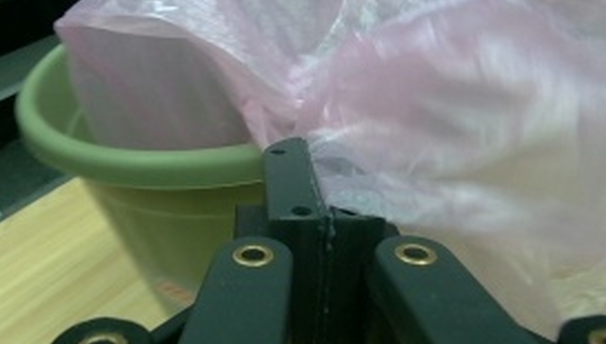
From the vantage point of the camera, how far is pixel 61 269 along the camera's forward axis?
396 mm

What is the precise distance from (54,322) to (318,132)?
0.313 meters

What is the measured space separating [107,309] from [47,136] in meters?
0.227

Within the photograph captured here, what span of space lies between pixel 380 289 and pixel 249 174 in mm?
87

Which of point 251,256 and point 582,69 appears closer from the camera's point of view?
point 251,256

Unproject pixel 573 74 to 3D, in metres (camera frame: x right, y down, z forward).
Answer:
(0.080, -0.029, 0.148)

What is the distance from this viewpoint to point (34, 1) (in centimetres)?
185.4

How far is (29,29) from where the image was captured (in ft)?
6.169

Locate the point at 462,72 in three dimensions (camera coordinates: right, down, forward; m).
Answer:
(0.046, -0.029, 0.143)

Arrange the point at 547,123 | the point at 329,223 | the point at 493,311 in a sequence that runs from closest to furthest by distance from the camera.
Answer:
the point at 493,311 → the point at 329,223 → the point at 547,123

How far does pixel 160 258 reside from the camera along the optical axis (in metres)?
0.199

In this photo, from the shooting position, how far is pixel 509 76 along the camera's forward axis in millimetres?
142

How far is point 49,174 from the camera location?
1.754 m

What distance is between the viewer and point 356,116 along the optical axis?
0.144 m

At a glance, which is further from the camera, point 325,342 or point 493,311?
point 325,342

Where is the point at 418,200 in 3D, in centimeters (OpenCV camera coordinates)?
(3.0, 0.7, 12.7)

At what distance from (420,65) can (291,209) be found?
0.080 meters

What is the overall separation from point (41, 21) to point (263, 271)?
221.1cm

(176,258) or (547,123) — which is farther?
(176,258)

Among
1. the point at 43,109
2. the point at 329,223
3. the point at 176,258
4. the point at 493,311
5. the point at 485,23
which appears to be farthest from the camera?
the point at 43,109

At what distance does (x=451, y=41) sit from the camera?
0.497 ft

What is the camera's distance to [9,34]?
6.007ft

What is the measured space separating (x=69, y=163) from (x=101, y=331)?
4.55 inches
